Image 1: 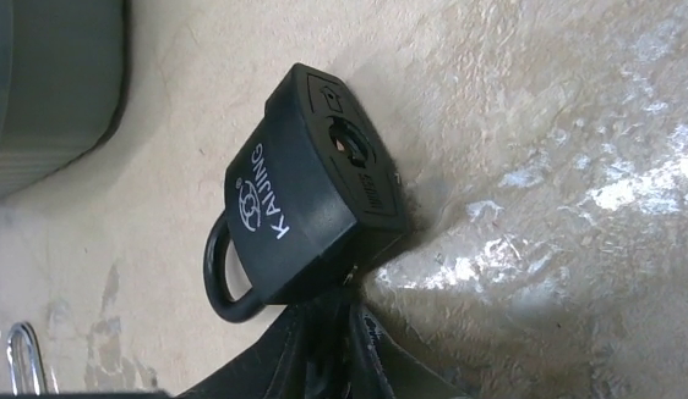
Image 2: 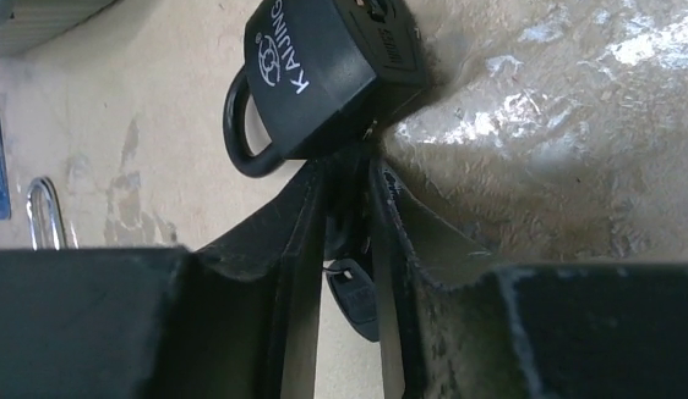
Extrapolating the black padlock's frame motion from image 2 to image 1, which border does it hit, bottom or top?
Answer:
bottom
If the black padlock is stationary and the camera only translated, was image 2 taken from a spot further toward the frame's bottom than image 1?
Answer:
yes
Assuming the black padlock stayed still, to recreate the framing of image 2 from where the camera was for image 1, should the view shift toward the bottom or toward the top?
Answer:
toward the bottom
